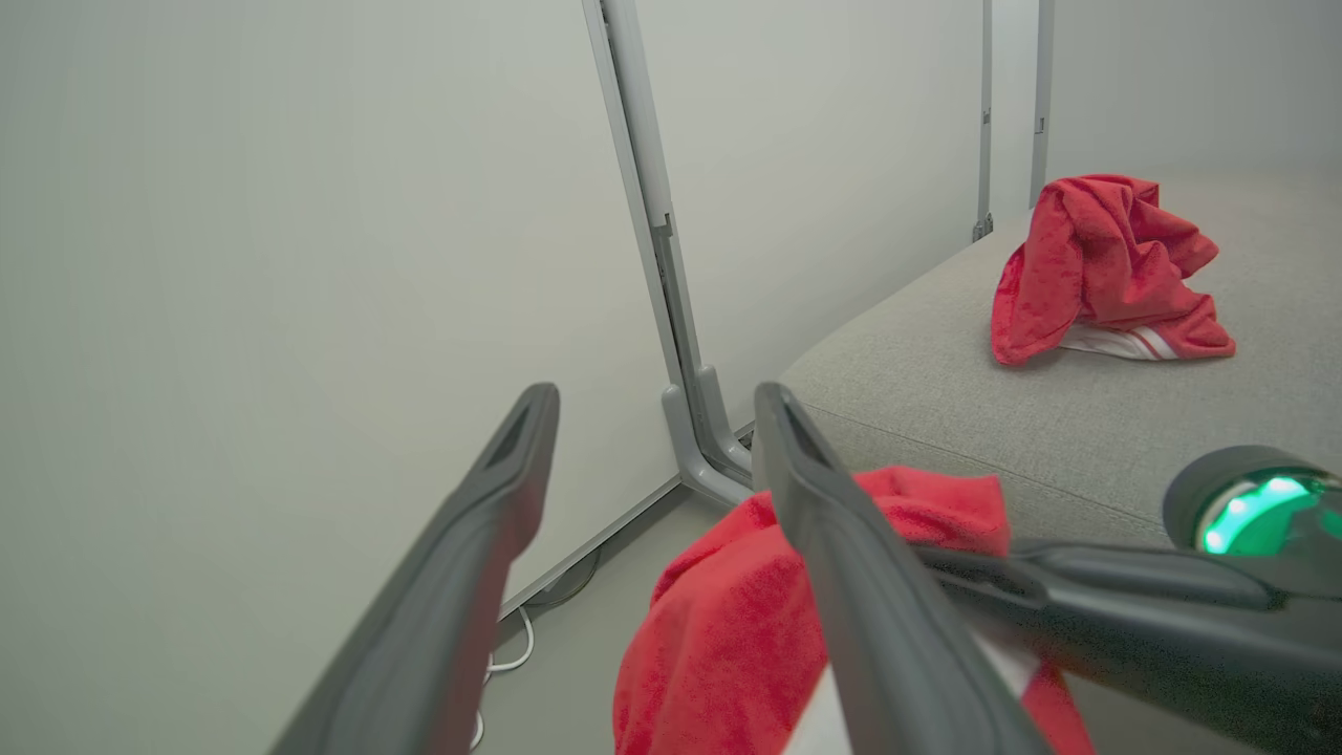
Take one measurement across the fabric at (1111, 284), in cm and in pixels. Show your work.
Physical size ≈ 14.8 cm
Endpoints: (1108, 175), (1113, 354)
Apparent size = √((1113 - 1108)² + (354 - 175)²) = 179 px
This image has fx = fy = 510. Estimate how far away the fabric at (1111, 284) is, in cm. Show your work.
Distance = focal length · physical size / apparent size = 510 · 14.8 / 179 = 42.2 cm
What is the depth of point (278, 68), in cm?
44.9
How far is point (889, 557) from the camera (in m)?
0.06
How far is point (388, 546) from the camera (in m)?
0.60
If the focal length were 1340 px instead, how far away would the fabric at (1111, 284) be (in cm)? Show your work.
Distance = focal length · physical size / apparent size = 1340 · 14.8 / 179 = 110.8 cm
